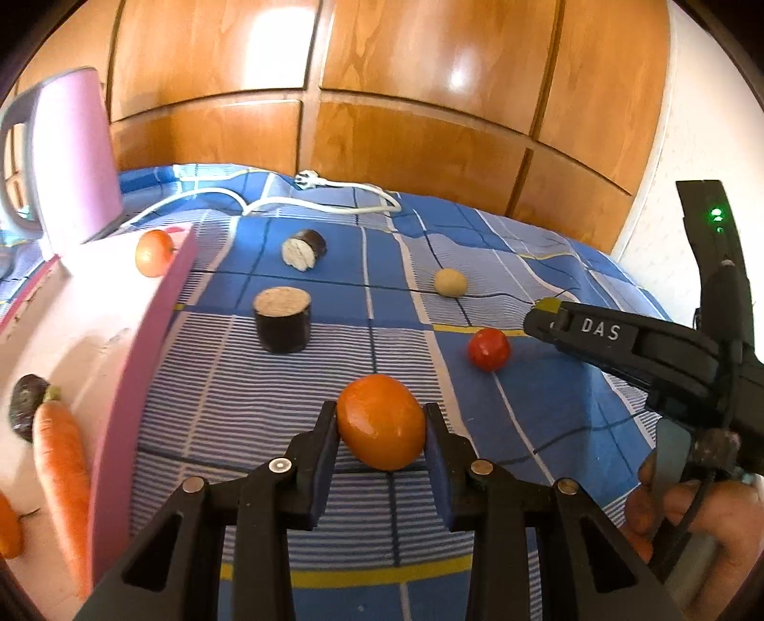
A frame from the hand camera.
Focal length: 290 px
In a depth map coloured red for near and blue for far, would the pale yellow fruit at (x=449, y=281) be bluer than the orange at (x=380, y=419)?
yes

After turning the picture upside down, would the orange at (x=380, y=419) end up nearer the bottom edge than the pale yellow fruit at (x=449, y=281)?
no

